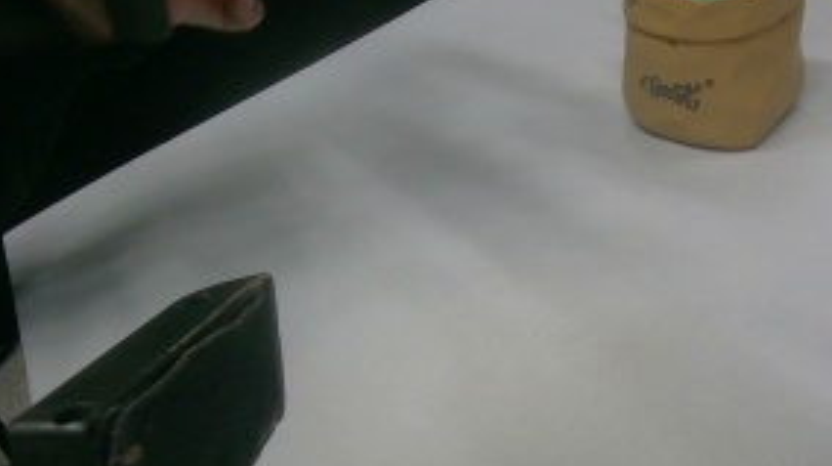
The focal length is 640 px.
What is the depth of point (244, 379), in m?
0.08
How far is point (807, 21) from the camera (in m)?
0.37
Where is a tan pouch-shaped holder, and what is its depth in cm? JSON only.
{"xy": [710, 48], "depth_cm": 26.7}
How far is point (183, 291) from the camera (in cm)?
33.6
